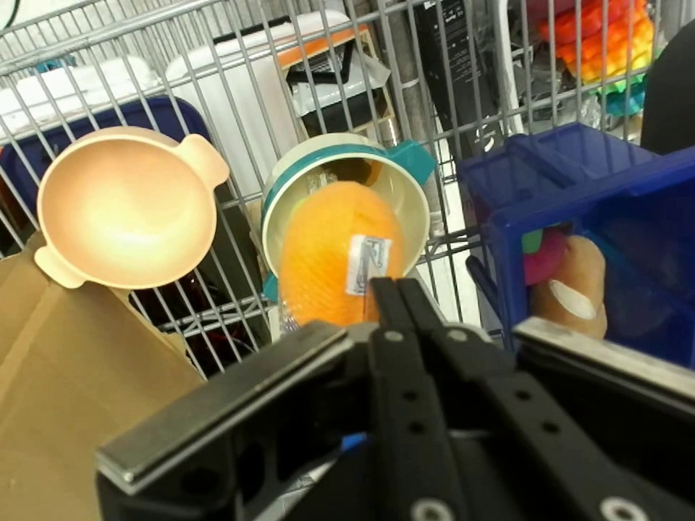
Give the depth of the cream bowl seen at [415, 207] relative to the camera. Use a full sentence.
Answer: Measured from the camera, the cream bowl seen at [415, 207] is 39.8 centimeters away.
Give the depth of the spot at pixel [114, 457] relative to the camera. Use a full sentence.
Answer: Measured from the camera, the spot at pixel [114, 457] is 8.2 centimeters away.
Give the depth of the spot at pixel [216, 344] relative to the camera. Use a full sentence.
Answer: Measured from the camera, the spot at pixel [216, 344] is 50.1 centimeters away.
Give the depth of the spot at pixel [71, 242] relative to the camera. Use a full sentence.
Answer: Measured from the camera, the spot at pixel [71, 242] is 36.5 centimeters away.
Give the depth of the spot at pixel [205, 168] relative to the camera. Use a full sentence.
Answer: Measured from the camera, the spot at pixel [205, 168] is 34.8 centimeters away.
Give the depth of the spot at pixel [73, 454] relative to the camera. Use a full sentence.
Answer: Measured from the camera, the spot at pixel [73, 454] is 32.8 centimeters away.
